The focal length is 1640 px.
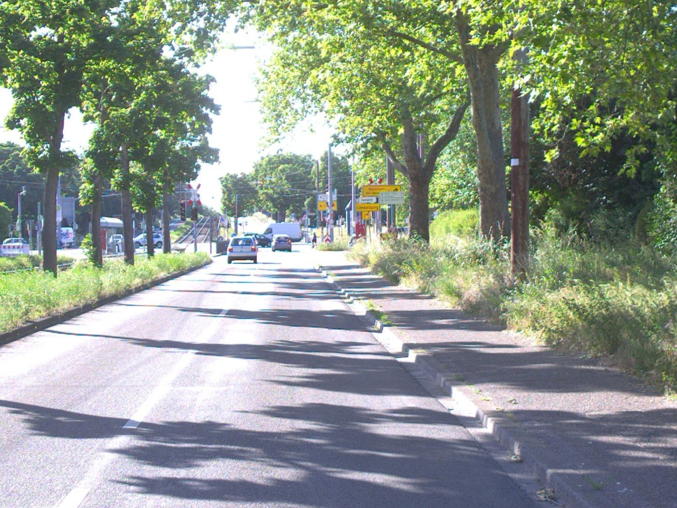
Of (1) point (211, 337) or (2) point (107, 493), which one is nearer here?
(2) point (107, 493)

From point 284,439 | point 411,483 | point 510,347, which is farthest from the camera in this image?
point 510,347

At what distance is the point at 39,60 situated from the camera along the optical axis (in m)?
29.5

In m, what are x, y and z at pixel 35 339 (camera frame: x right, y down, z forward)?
(-4.28, 1.20, 23.10)

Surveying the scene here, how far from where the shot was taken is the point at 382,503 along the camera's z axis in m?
9.30

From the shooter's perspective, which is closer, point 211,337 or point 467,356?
point 467,356

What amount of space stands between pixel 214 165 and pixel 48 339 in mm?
56434

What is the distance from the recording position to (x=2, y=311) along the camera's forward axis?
75.4 feet

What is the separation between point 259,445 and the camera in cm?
1155

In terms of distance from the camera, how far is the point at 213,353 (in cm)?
2056

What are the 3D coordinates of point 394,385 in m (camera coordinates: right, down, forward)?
(0.55, 1.30, 16.30)

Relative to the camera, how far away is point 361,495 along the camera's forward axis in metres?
9.41

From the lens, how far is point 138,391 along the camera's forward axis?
1552 cm

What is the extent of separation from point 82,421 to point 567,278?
13.3m

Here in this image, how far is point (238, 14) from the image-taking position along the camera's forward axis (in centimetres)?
3754

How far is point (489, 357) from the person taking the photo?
1842cm

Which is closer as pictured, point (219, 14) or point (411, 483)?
point (411, 483)

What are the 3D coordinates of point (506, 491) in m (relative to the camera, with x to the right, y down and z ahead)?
(0.99, 1.39, 9.67)

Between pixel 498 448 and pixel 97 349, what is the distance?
10.5 meters

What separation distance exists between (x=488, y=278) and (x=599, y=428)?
1921 centimetres

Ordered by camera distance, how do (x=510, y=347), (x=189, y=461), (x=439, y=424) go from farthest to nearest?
(x=510, y=347)
(x=439, y=424)
(x=189, y=461)

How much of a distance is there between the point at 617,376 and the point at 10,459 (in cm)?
678

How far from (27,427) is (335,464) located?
3.09 m
